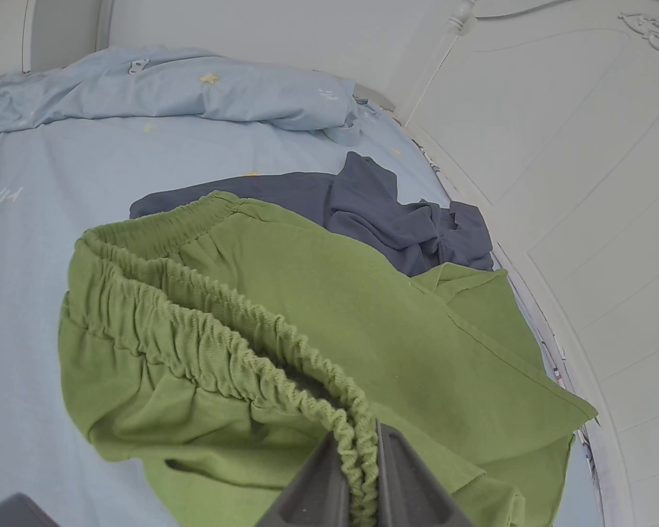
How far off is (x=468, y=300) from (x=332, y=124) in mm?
389

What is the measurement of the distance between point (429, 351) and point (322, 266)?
0.327ft

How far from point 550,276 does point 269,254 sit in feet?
1.390

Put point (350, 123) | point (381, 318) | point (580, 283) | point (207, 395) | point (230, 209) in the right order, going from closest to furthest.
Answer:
1. point (207, 395)
2. point (381, 318)
3. point (230, 209)
4. point (580, 283)
5. point (350, 123)

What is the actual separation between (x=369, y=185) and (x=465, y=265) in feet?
0.563

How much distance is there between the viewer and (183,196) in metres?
0.222

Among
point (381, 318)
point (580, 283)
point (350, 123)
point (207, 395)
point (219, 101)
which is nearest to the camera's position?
point (207, 395)

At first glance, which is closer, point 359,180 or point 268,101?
point 359,180

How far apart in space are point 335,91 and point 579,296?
0.602 metres

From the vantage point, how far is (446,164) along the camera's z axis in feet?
1.974

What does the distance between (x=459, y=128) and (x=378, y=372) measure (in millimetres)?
683

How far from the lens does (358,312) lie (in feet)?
0.540

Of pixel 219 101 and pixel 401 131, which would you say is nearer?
pixel 219 101

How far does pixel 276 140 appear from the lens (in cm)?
39.2

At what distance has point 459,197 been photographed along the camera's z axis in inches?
19.32

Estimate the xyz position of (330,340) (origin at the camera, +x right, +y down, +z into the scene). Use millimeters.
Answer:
(0, 47, 147)

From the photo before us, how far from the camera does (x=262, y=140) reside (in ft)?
1.248

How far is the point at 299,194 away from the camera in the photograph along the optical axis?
287 mm

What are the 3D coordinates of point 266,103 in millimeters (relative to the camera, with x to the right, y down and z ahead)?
(-114, -283, 403)

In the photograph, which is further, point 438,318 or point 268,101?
point 268,101

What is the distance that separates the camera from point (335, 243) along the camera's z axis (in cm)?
19.8

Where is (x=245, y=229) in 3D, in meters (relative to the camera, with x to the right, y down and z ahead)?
(-0.067, -0.028, 0.197)

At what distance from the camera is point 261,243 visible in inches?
7.51
